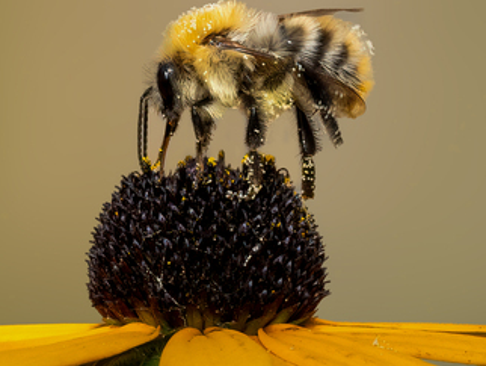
[request] What's the camera's distance to the bee?
[reply] 8.0 cm
[request] Do you know how wide the flower center disc is?
[reply] 1.6 cm
[request] For the log: distance between the flower center disc at 206,248 and the yellow petal at 450,347?
[reply] 1.7 cm
[request] How far does the yellow petal at 450,347 lie from the point of view of this shot?
[reply] 6.1 cm
